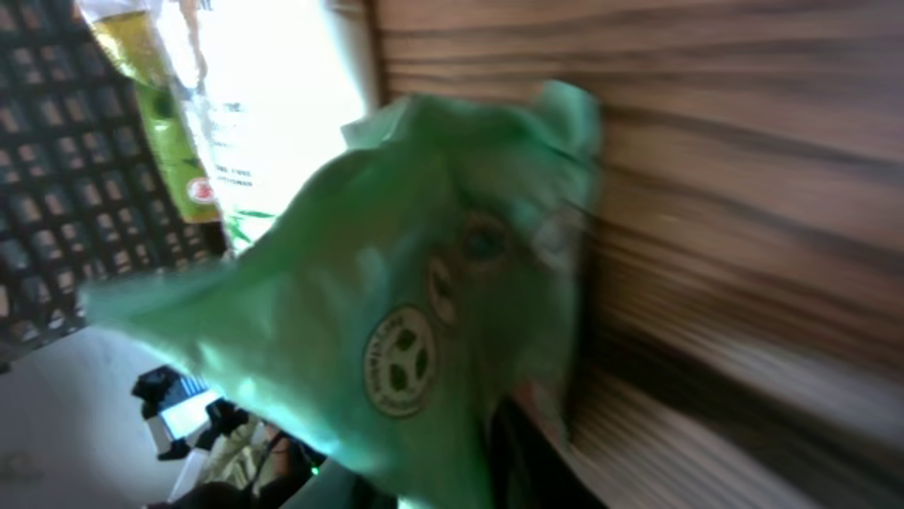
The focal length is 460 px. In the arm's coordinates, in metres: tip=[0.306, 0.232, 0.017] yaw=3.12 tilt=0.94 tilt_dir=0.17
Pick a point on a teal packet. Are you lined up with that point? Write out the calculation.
Teal packet: pixel (390, 311)
Spot straight below the gripper: (515, 378)
Error right in the image ≈ -0.002 m
Error up in the image ≈ 0.034 m
Image right, in the arm's axes = (cos(yaw), sin(yaw)) = (cos(3.12), sin(3.12)) = (-1.000, 0.022)
Image up, in the arm's axes = (-sin(yaw), cos(yaw)) = (-0.022, -1.000)
Move = error right × image right + error up × image up = -0.002 × (-1.000, 0.022) + 0.034 × (-0.022, -1.000) = (0.001, -0.034) m
New position = tip + move = (0.306, 0.232) + (0.001, -0.034) = (0.307, 0.198) m
Length of the move = √(0.001² + (-0.034)²) = 0.034 m
Lined up (within 0.02 m)? 0.034 ≥ 0.02, so no
